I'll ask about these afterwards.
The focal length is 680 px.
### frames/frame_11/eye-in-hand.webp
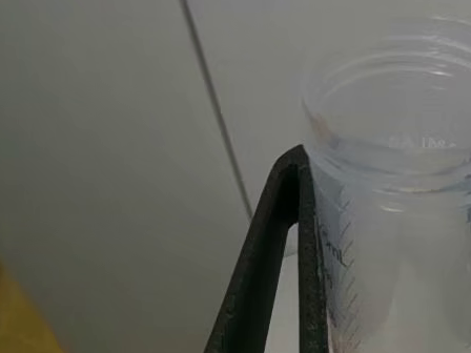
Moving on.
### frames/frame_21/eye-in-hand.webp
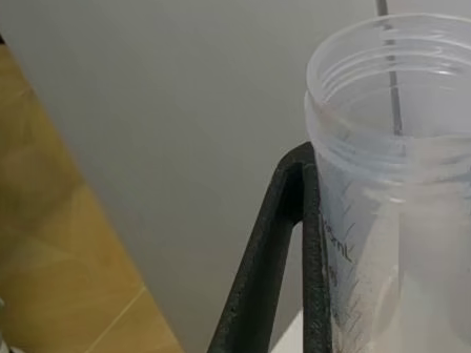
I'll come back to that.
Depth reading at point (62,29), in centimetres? 63 cm.
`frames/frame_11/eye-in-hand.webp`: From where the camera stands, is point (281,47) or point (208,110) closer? Point (281,47).
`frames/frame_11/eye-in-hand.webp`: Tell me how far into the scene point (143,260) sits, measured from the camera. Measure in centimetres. 69 cm.
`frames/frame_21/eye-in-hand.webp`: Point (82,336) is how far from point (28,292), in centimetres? 20 cm.
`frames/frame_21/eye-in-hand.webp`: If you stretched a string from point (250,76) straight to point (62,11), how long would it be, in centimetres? 20 cm.
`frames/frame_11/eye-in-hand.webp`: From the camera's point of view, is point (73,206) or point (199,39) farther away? Point (73,206).
